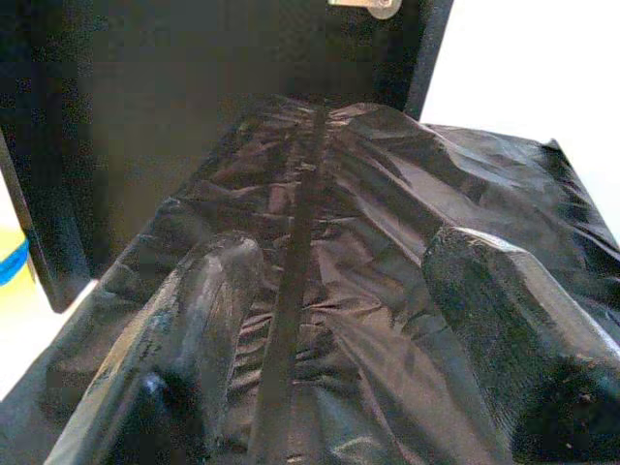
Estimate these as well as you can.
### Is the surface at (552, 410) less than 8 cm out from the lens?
yes

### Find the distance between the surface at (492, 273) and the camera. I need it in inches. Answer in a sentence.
Along the camera's viewing axis, the surface at (492, 273) is 2.9 in out.

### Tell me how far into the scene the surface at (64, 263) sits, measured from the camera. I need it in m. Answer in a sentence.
Looking through the camera, the surface at (64, 263) is about 0.953 m away.

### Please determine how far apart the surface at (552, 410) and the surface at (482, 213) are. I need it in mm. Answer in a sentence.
Going straight from the surface at (552, 410) to the surface at (482, 213) covers 334 mm.

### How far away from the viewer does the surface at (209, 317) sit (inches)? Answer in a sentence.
The surface at (209, 317) appears at a camera distance of 2.7 in.

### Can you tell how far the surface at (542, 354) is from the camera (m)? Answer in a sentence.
The camera is separated from the surface at (542, 354) by 0.061 m.

